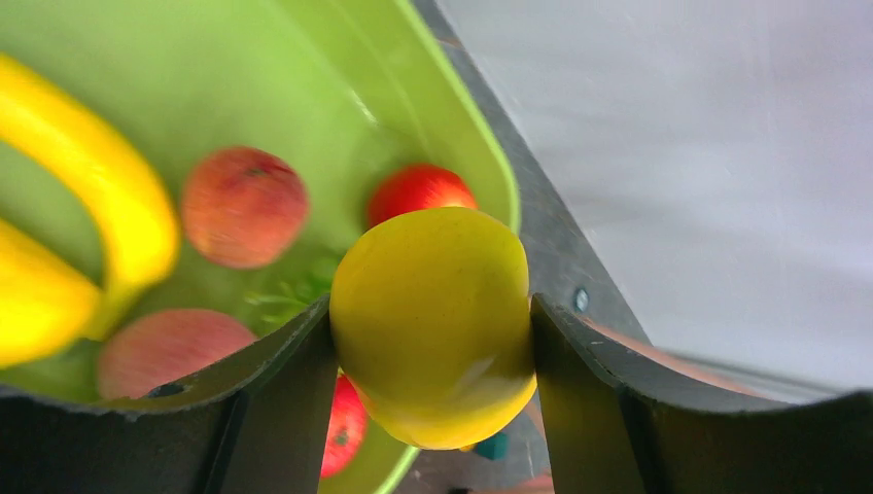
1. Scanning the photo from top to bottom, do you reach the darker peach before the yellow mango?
yes
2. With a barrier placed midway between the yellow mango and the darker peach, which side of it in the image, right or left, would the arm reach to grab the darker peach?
left
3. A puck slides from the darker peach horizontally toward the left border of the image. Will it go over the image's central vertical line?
no
